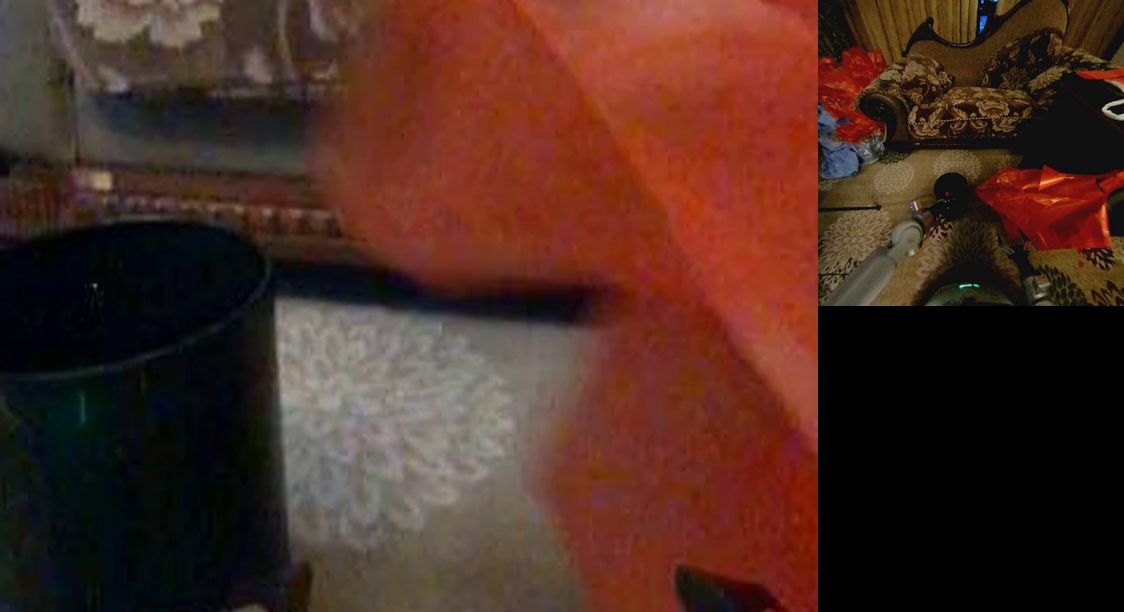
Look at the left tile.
Camera-to-bin at <111, 488> range? Depth: 44.6 cm.
I want to know how far the surface at <499, 465> is from the camera. Depth: 83.4 cm.
how far is the surface at <104, 510> from the bin at <111, 488> in real life Around 1.1 cm.
How far apart, point to point, are the surface at <104, 42> and the surface at <271, 120>? I'd say 20.8 cm.
